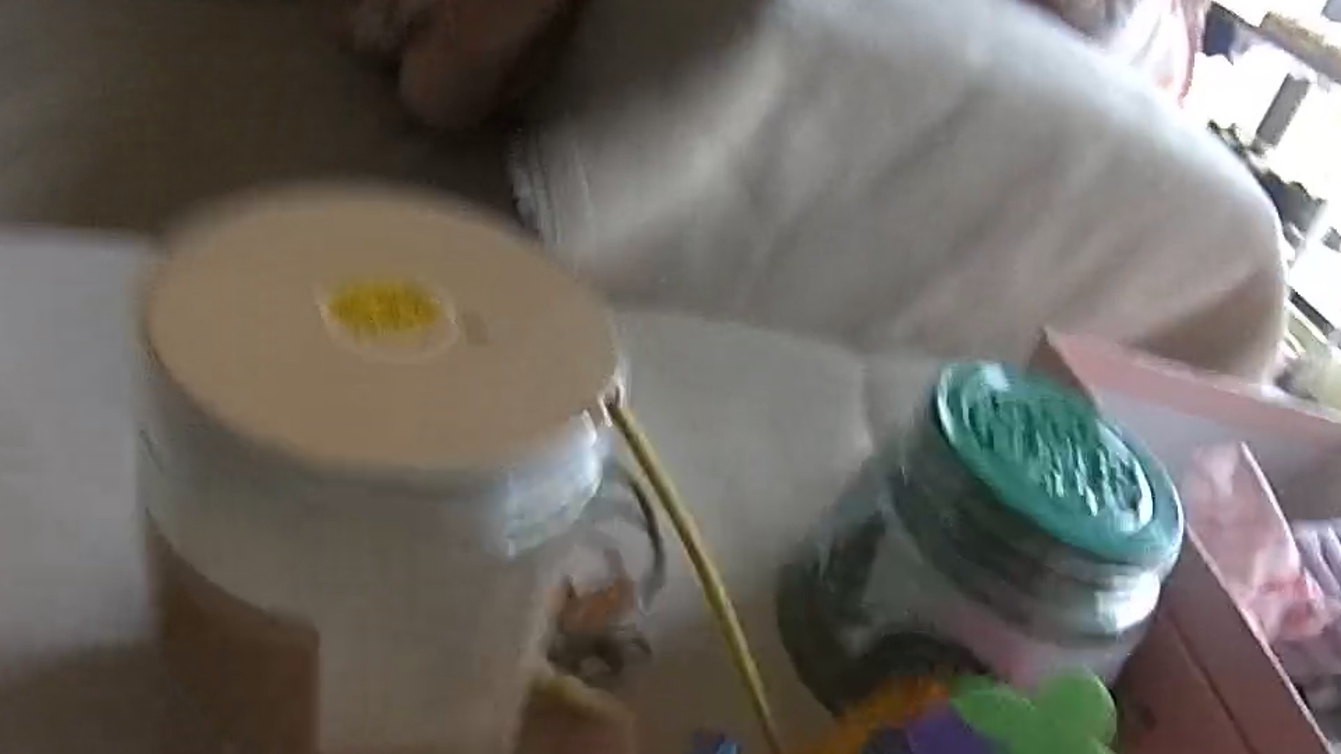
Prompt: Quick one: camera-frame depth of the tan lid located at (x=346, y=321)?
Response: 13.7 centimeters

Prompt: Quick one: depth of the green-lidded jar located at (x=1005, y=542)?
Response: 21.0 centimeters

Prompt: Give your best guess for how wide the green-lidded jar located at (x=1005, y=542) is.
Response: 7.3 centimeters

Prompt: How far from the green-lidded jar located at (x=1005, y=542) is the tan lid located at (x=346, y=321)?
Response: 13.3 centimeters

